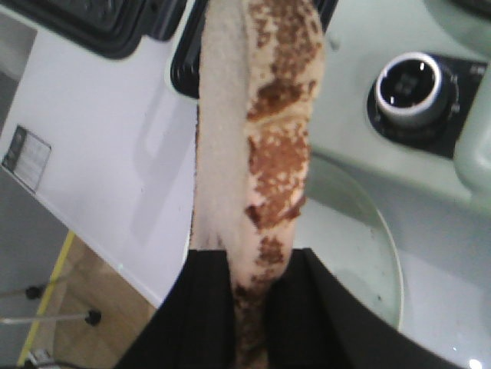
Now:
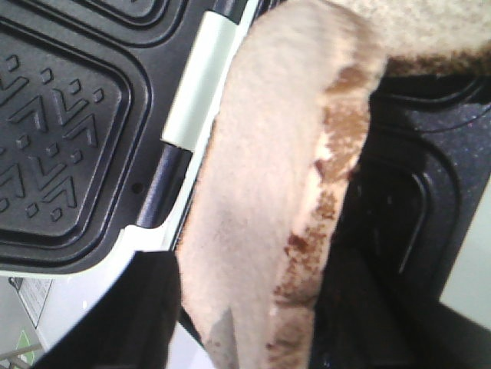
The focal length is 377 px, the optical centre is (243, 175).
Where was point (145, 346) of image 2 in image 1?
on the gripper
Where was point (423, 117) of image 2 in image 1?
out of view
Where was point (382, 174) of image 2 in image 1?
out of view
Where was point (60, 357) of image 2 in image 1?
on the gripper
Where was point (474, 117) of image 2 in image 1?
out of view
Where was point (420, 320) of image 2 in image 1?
on the gripper
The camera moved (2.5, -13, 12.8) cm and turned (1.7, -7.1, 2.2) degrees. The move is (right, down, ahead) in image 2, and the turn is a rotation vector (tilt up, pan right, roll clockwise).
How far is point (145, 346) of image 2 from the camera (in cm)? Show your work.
Match in image 1: it moves with the camera, so can't triangulate
Depth by eye ≈ 7.8 cm
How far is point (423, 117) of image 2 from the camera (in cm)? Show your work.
Match in image 1: out of view, so can't triangulate
Depth by eye ≈ 13.5 cm
